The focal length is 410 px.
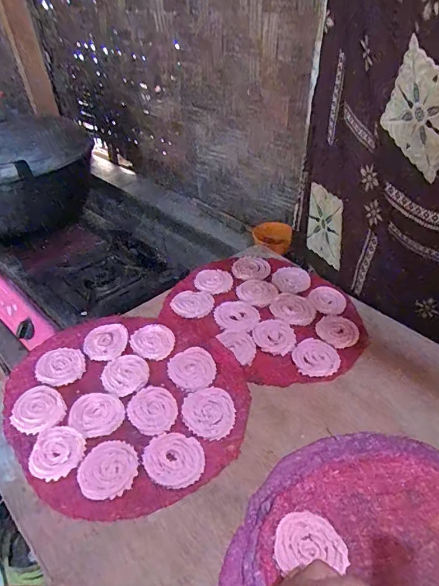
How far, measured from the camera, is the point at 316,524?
0.47m

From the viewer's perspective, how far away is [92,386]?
621mm

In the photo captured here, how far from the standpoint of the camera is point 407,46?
572mm

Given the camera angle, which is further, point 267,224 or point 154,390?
point 267,224

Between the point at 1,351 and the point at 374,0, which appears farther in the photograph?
the point at 1,351

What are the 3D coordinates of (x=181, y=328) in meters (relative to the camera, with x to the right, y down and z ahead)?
(-0.066, 0.061, 0.714)

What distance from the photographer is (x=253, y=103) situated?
1.03m

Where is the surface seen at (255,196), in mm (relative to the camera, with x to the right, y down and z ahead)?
(100, -271, 1157)

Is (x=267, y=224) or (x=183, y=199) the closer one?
(x=267, y=224)

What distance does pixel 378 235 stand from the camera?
2.421 feet

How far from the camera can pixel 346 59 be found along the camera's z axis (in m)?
0.64

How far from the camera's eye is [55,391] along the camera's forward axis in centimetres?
60.5

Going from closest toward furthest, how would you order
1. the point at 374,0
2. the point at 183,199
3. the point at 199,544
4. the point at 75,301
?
the point at 199,544, the point at 374,0, the point at 75,301, the point at 183,199

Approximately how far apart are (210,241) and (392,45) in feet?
2.33

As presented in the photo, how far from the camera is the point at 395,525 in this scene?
0.48 metres

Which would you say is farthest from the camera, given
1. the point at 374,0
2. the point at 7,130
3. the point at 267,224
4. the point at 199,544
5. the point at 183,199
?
the point at 183,199

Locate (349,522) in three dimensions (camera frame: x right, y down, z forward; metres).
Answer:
(0.153, 0.270, 0.485)

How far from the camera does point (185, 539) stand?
47.6cm

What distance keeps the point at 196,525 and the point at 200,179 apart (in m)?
0.99

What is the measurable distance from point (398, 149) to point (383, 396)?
0.38 m

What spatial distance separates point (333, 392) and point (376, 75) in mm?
489

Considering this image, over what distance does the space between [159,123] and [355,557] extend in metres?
1.28

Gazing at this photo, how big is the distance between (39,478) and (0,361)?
585 mm
